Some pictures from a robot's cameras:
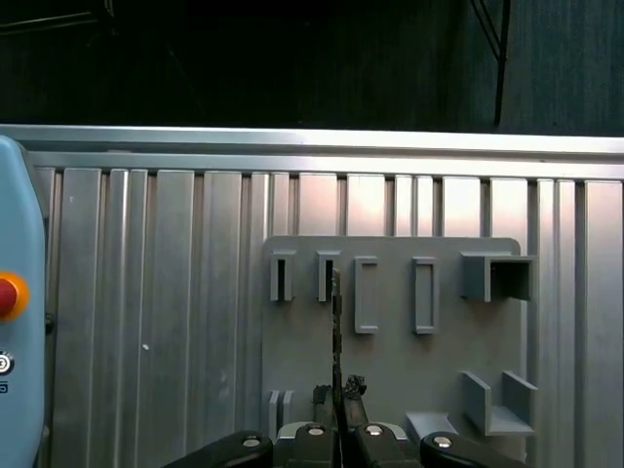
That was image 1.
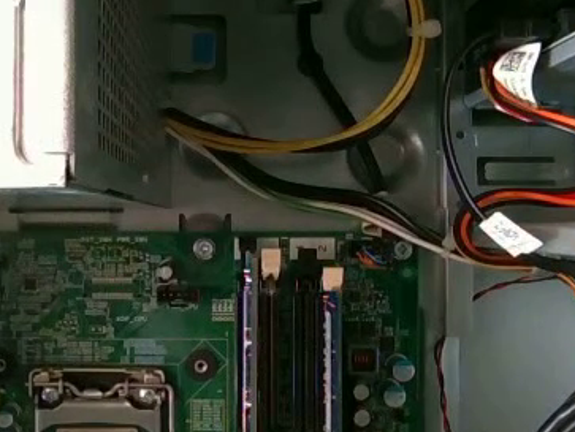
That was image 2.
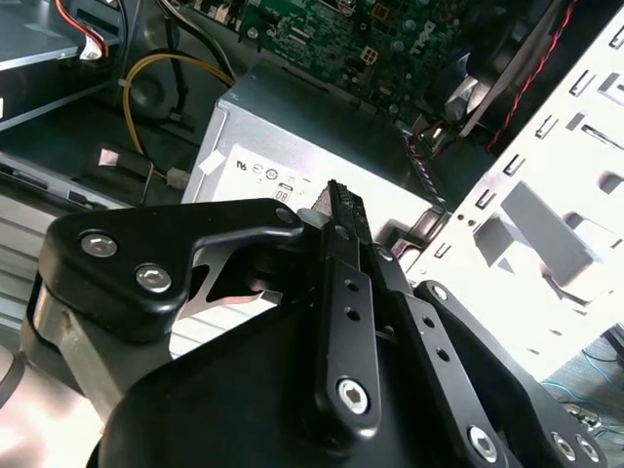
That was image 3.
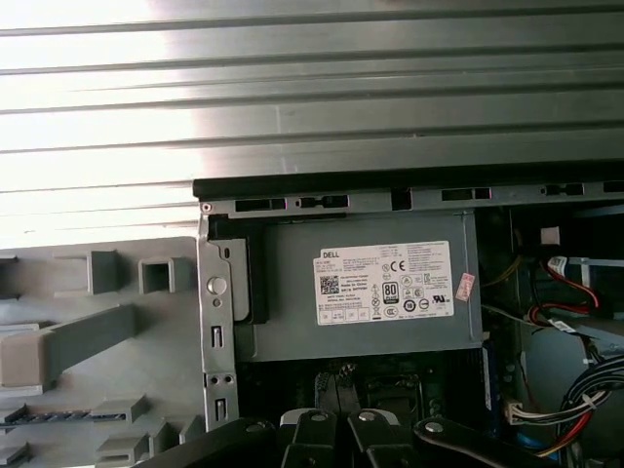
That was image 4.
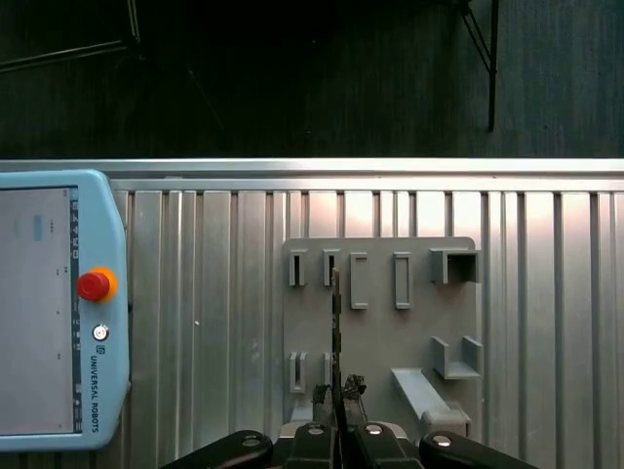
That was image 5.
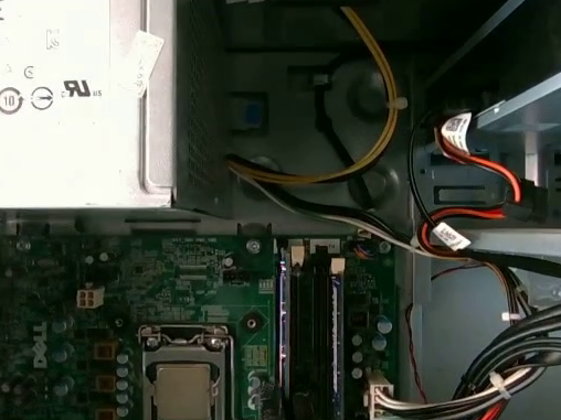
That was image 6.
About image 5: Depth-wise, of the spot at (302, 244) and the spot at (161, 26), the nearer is the spot at (302, 244).
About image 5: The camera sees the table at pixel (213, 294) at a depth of 431 millimetres.
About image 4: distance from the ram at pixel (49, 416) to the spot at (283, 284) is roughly 298 millimetres
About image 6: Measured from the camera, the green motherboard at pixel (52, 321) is 239 millimetres away.
